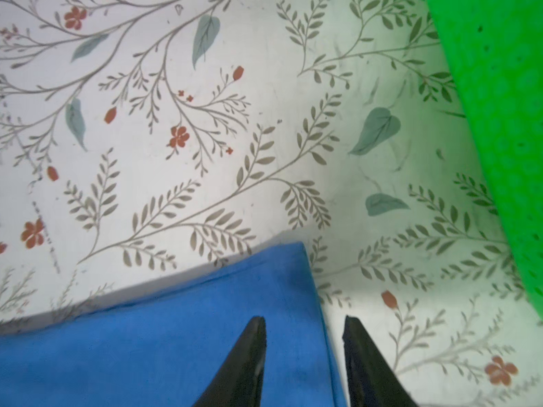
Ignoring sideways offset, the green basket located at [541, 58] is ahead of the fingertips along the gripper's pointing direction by 1.2 centimeters.
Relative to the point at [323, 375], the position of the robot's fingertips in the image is higher.
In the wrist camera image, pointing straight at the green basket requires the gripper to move up.
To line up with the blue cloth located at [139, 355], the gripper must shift left.
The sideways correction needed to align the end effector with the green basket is 6.8 centimeters to the right.
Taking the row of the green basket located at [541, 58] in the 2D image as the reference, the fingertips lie below it.
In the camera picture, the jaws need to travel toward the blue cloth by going down.
